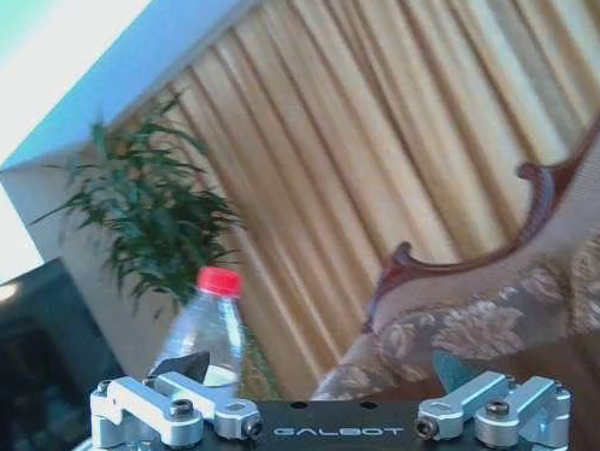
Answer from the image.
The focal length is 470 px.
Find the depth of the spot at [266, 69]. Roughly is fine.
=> 2.7 metres
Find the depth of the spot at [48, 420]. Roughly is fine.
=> 2.3 metres
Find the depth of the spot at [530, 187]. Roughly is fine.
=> 1.8 metres
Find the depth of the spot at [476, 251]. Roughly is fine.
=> 2.4 metres
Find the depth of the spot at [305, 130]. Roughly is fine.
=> 2.7 metres
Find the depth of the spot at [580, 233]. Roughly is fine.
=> 1.6 metres
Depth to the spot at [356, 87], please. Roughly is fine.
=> 2.5 metres
